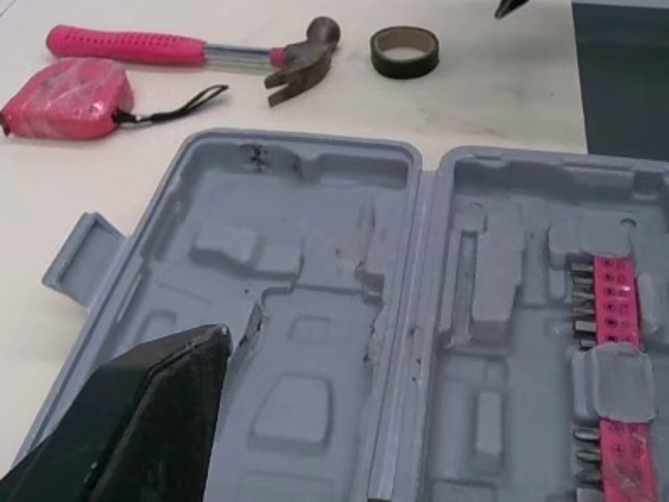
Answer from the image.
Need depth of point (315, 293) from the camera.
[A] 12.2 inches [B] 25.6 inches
A
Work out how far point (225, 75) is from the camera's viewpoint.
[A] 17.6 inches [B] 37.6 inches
A
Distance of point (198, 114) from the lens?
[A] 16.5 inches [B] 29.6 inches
A
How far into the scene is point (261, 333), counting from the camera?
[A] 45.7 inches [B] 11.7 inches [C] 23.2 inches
B
